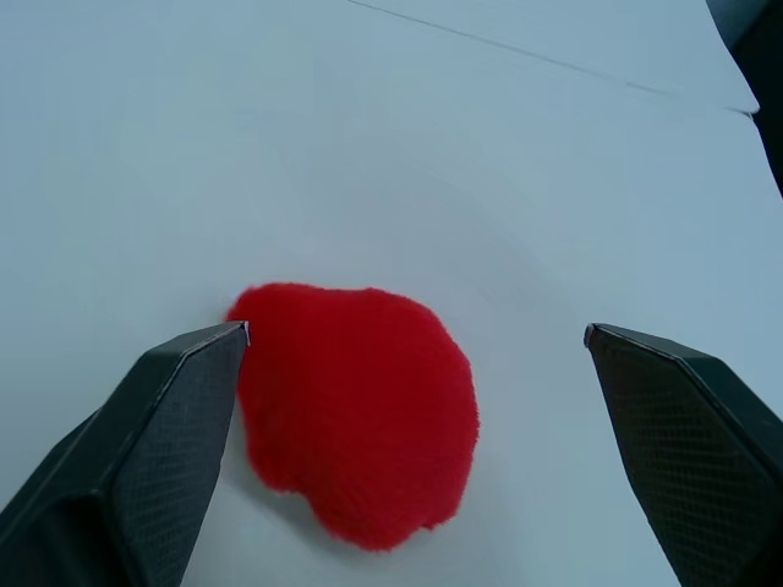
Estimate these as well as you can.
1. I'm curious how wide the red plush toy is.
5.8 cm
2. the depth at the red plush toy?
11.2 cm
